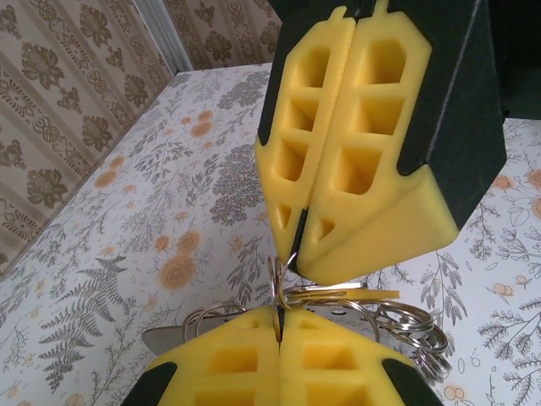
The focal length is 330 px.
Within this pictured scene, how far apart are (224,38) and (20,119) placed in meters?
0.43

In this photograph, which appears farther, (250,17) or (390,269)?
(250,17)

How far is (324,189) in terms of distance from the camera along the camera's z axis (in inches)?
3.06

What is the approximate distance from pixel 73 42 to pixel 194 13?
0.843 feet

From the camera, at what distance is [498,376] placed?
0.24 metres

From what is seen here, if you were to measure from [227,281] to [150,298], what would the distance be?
94 millimetres

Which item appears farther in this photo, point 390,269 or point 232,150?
point 232,150

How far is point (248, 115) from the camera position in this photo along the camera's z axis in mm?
565

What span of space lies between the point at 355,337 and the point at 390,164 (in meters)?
0.04

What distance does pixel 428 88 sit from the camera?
0.06 metres

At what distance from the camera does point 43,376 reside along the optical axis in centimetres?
34.2

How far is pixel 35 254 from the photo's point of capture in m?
0.47

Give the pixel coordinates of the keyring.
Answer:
(279, 282)

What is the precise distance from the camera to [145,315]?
1.176 ft

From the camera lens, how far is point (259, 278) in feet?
1.15

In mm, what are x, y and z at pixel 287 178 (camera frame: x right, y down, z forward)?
(4, -7, 93)

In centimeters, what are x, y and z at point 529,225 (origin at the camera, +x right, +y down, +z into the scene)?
(24.5, 2.1, 31.2)

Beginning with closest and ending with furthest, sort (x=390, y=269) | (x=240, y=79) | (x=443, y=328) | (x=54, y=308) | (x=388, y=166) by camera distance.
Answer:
1. (x=388, y=166)
2. (x=443, y=328)
3. (x=390, y=269)
4. (x=54, y=308)
5. (x=240, y=79)
